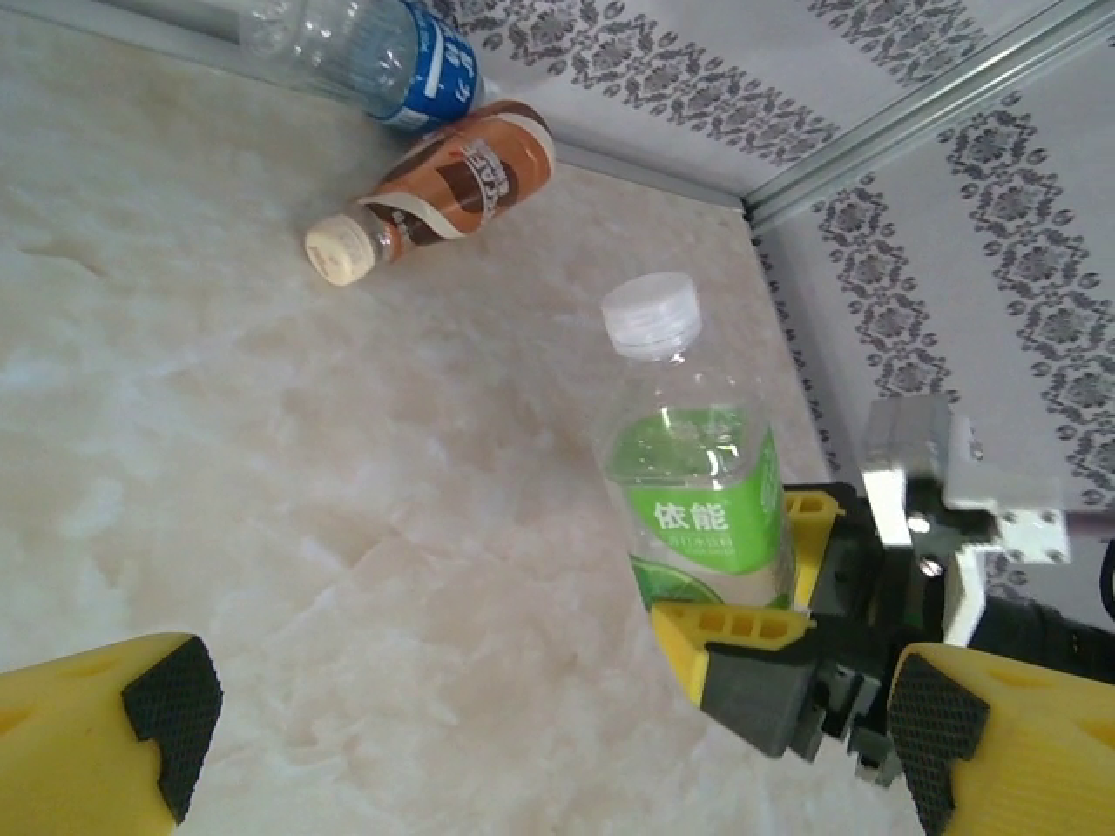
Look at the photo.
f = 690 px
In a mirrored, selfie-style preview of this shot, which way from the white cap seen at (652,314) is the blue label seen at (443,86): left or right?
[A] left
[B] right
B
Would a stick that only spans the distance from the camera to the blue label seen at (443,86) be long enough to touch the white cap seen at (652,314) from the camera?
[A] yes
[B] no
A
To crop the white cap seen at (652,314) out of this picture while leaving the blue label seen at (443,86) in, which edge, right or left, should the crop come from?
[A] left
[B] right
B
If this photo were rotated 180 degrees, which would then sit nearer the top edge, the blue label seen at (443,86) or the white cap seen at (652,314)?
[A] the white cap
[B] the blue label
A
